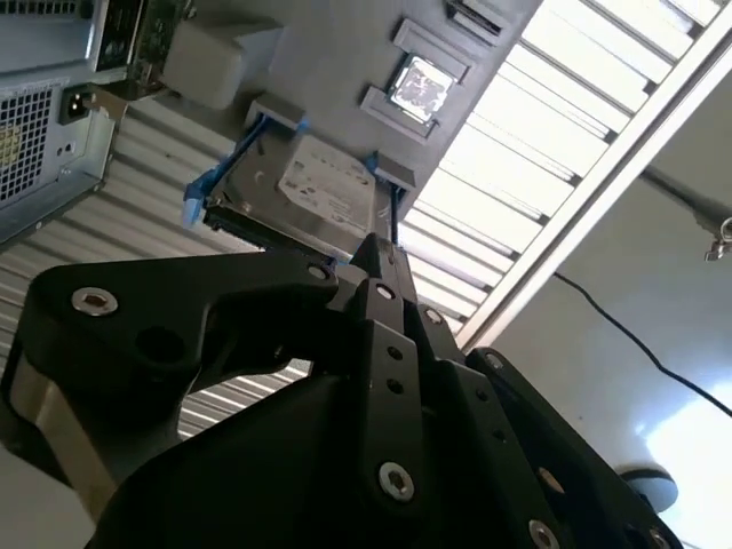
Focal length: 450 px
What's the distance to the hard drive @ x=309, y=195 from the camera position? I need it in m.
0.258 metres

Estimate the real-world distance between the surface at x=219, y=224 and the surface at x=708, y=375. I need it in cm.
165.5 centimetres

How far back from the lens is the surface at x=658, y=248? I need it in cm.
118.4 centimetres

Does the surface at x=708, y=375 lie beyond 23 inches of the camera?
yes

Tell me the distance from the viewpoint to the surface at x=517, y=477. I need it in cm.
7.1 centimetres

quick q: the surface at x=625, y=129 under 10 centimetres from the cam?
no

